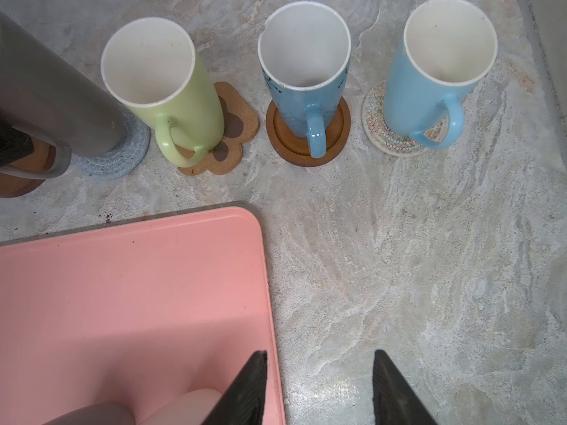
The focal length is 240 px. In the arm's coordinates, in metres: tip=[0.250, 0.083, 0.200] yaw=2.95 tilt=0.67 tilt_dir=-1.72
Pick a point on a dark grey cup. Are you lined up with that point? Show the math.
Dark grey cup: at (49, 91)
Going straight down, the gripper lands at: (316, 308)
Error right in the image ≈ -0.237 m
Error up in the image ≈ 0.189 m
Image right, in the arm's axes = (cos(yaw), sin(yaw)) = (cos(2.95), sin(2.95)) = (-0.982, 0.190)
Image up, in the arm's axes = (-sin(yaw), cos(yaw)) = (-0.190, -0.982)
Move = error right · image right + error up · image up = -0.237 · (-0.982, 0.190) + 0.189 · (-0.190, -0.982) = (0.197, -0.231) m
Target = tip + move = (0.250, 0.083) + (0.197, -0.231) = (0.447, -0.148) m
Distance to move = √(0.197² + (-0.231)²) = 0.304 m
Lined up (within 0.02 m)? 0.304 ≥ 0.02, so no
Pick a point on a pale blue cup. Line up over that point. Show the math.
Pale blue cup: at (409, 98)
Going straight down, the gripper lands at: (316, 308)
Error right in the image ≈ 0.094 m
Error up in the image ≈ 0.196 m
Image right, in the arm's axes = (cos(yaw), sin(yaw)) = (cos(2.95), sin(2.95)) = (-0.982, 0.190)
Image up, in the arm's axes = (-sin(yaw), cos(yaw)) = (-0.190, -0.982)
Move = error right · image right + error up · image up = 0.094 · (-0.982, 0.190) + 0.196 · (-0.190, -0.982) = (-0.130, -0.175) m
Target = tip + move = (0.250, 0.083) + (-0.130, -0.175) = (0.120, -0.092) m
Distance to move = √((-0.130)² + (-0.175)²) = 0.218 m
Lined up to begin with (within 0.02 m)? 0.218 ≥ 0.02, so no
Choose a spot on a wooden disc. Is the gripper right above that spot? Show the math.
Wooden disc: at (336, 143)
Going straight down, the gripper lands at: (316, 308)
Error right in the image ≈ 0.026 m
Error up in the image ≈ 0.190 m
Image right, in the arm's axes = (cos(yaw), sin(yaw)) = (cos(2.95), sin(2.95)) = (-0.982, 0.190)
Image up, in the arm's axes = (-sin(yaw), cos(yaw)) = (-0.190, -0.982)
Move = error right · image right + error up · image up = 0.026 · (-0.982, 0.190) + 0.190 · (-0.190, -0.982) = (-0.062, -0.182) m
Target = tip + move = (0.250, 0.083) + (-0.062, -0.182) = (0.188, -0.099) m
Distance to move = √((-0.062)² + (-0.182)²) = 0.192 m
Lined up (within 0.02 m)? 0.192 ≥ 0.02, so no
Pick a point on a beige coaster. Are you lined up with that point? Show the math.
Beige coaster: at (376, 125)
Going straight down, the gripper lands at: (316, 308)
Error right in the image ≈ 0.079 m
Error up in the image ≈ 0.216 m
Image right, in the arm's axes = (cos(yaw), sin(yaw)) = (cos(2.95), sin(2.95)) = (-0.982, 0.190)
Image up, in the arm's axes = (-sin(yaw), cos(yaw)) = (-0.190, -0.982)
Move = error right · image right + error up · image up = 0.079 · (-0.982, 0.190) + 0.216 · (-0.190, -0.982) = (-0.119, -0.197) m
Target = tip + move = (0.250, 0.083) + (-0.119, -0.197) = (0.131, -0.114) m
Distance to move = √((-0.119)² + (-0.197)²) = 0.230 m
Lined up (within 0.02 m)? 0.230 ≥ 0.02, so no
